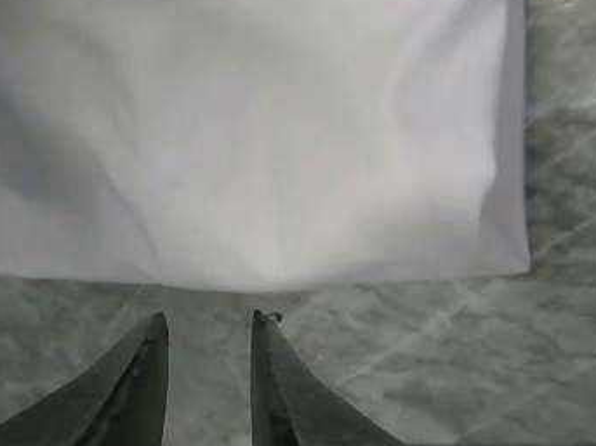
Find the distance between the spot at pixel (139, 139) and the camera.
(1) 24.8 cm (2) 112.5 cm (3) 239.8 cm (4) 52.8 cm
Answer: 1
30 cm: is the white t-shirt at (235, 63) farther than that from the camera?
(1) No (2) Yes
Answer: 1
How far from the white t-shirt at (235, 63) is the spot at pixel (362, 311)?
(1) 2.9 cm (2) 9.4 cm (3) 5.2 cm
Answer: 2
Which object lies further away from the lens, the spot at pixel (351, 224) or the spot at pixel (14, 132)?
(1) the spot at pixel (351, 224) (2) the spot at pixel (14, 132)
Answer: 2
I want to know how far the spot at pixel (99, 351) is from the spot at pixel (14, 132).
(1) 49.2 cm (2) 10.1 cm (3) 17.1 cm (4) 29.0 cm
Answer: 2
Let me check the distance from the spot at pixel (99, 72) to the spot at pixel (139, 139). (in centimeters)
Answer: 3.0 cm.
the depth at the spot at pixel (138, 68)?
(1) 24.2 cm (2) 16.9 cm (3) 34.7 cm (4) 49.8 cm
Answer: 1
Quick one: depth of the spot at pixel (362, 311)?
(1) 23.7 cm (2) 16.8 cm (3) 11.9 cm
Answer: 1
